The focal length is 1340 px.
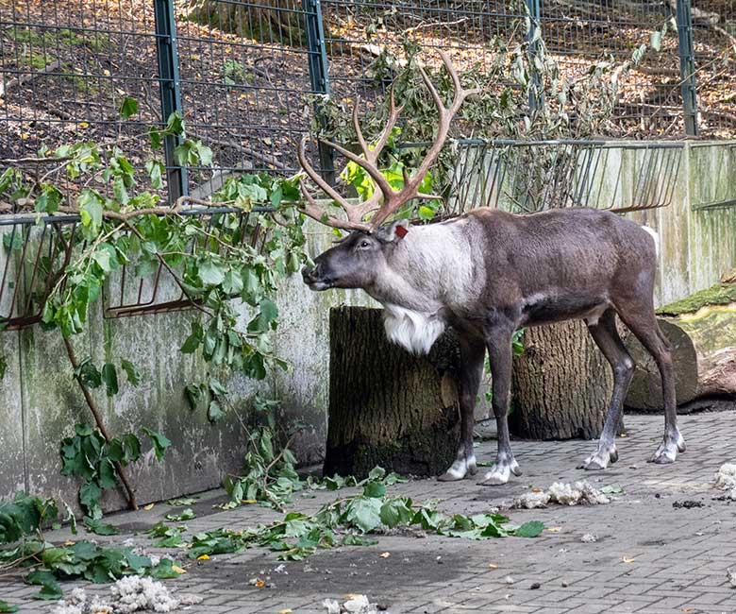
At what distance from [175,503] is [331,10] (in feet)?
15.0

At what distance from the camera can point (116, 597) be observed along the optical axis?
237 inches

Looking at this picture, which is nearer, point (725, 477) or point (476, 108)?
point (725, 477)

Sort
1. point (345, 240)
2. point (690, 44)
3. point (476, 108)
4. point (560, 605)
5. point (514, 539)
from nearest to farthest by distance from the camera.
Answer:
point (560, 605)
point (514, 539)
point (345, 240)
point (476, 108)
point (690, 44)

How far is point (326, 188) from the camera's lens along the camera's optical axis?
8.76 metres

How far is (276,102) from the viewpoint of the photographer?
1019cm

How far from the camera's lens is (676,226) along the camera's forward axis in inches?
560

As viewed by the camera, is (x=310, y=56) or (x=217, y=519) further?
(x=310, y=56)

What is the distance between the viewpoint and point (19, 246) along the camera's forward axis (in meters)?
7.56

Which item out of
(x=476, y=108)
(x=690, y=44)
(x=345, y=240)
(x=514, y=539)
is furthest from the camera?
(x=690, y=44)

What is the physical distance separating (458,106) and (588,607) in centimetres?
452

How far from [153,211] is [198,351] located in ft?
5.14

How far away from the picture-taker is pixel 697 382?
1134cm

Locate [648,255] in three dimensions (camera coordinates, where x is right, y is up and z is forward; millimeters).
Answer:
(2031, 372, 9727)

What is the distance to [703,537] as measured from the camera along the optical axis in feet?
22.9

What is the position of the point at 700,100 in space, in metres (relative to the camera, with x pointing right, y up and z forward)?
(3.99, 2.47, 16.11)

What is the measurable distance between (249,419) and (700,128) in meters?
8.51

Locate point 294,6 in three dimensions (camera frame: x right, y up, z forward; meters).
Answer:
(-0.58, 2.40, 10.75)

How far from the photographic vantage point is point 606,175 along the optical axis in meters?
13.0

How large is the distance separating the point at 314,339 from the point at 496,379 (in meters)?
1.52

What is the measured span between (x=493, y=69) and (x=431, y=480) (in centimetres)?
409

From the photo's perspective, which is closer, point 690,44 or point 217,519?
point 217,519

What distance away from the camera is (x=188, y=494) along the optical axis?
8.80 meters
